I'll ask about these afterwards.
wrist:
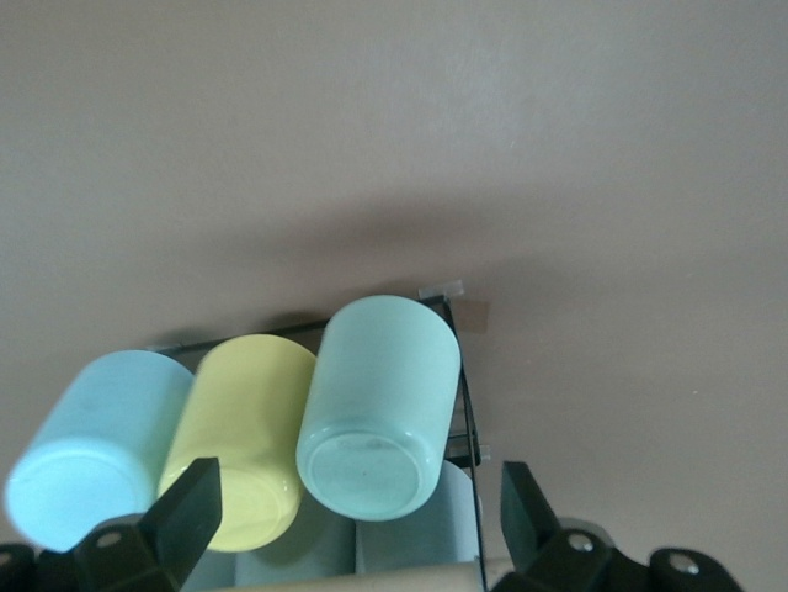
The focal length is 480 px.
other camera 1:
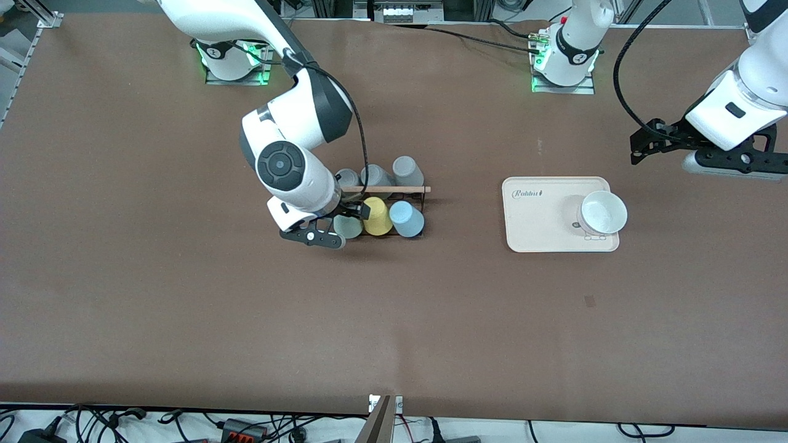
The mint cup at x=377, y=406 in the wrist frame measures 6 centimetres across.
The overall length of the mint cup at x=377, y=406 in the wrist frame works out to 10 centimetres.
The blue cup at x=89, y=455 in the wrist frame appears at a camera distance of 20 centimetres.
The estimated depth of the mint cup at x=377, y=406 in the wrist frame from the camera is 19 centimetres.
